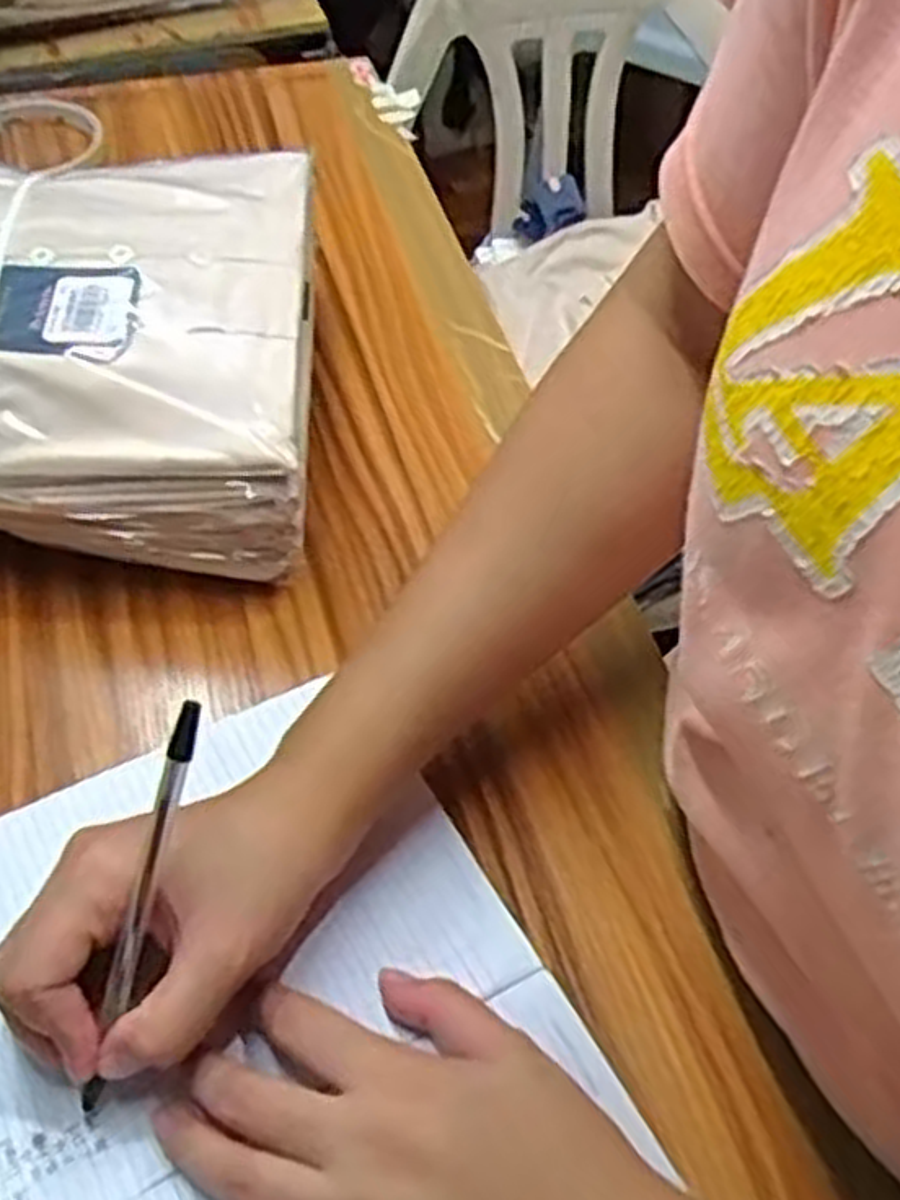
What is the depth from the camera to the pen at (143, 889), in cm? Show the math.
Edge pixels: (191, 701), (88, 1114)
Real size parallel to the image plane ≈ 12.6 cm
Size in the image = √((191 − 88)² + (1114 − 701)²) = 426 px
Focal length ≈ 1130 px
Distance from the camera = focal length × real size ÷ size in the image = 1130 × 12.6 ÷ 426 = 33.4 cm
